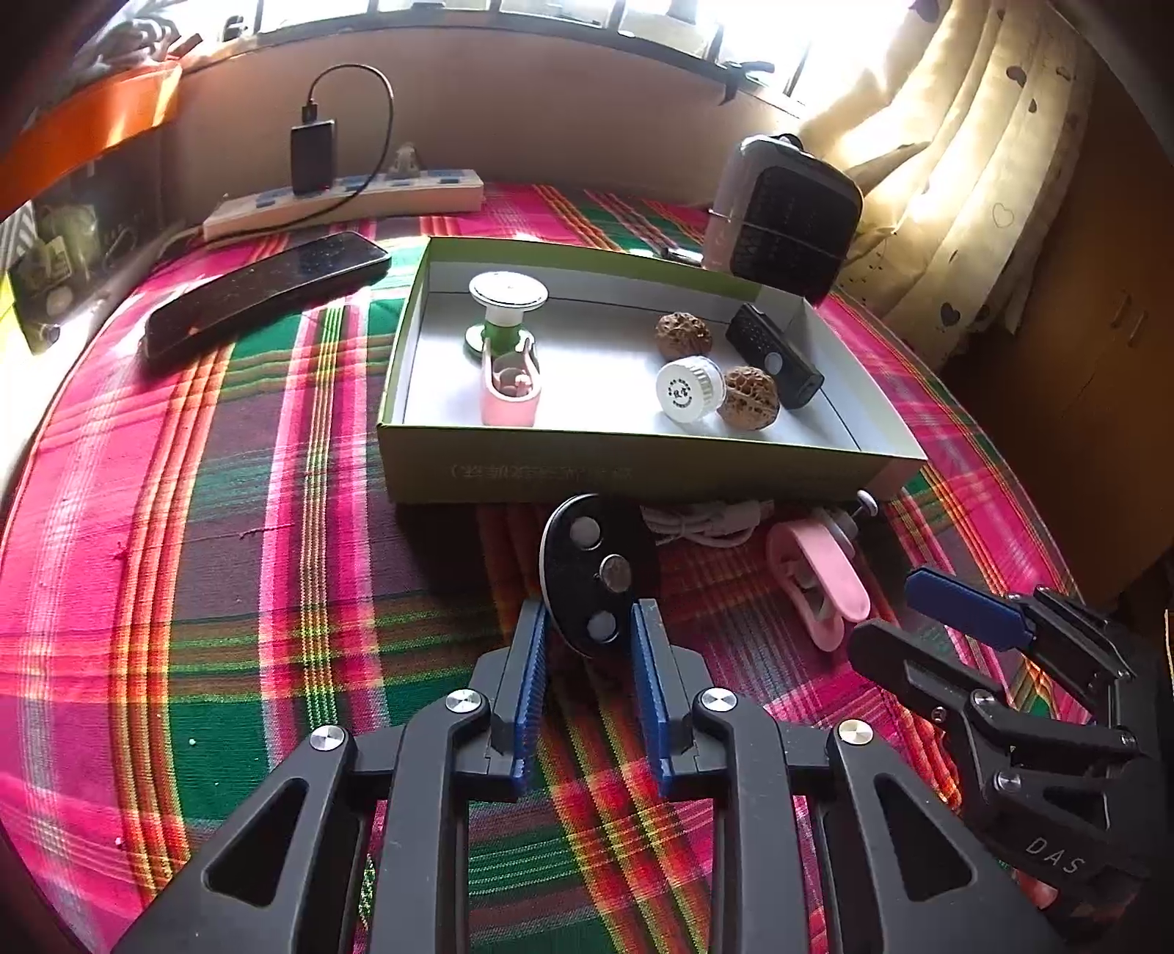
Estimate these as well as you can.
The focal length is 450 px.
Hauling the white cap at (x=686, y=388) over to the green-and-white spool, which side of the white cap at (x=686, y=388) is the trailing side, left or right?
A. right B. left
A. right
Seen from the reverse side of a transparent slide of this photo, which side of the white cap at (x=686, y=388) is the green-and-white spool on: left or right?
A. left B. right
B. right
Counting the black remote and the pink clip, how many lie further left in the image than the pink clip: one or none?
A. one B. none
B. none
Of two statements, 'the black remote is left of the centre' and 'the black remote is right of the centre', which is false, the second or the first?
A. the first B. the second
A. the first
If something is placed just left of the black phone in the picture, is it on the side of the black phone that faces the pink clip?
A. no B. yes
A. no
